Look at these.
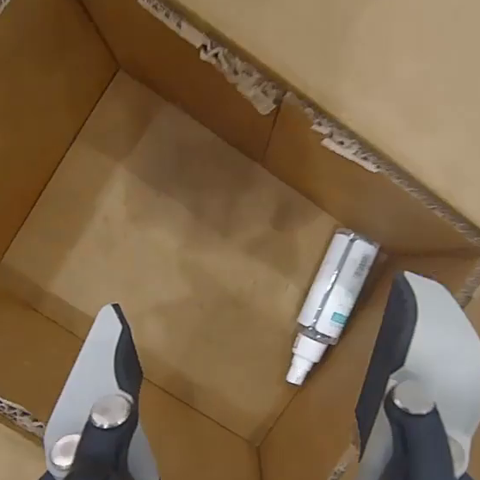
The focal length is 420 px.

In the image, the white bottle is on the right.
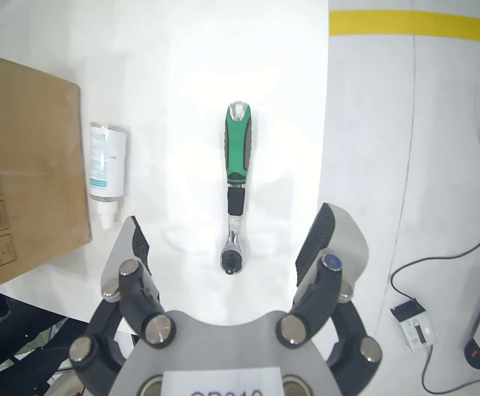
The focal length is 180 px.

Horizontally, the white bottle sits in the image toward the left.
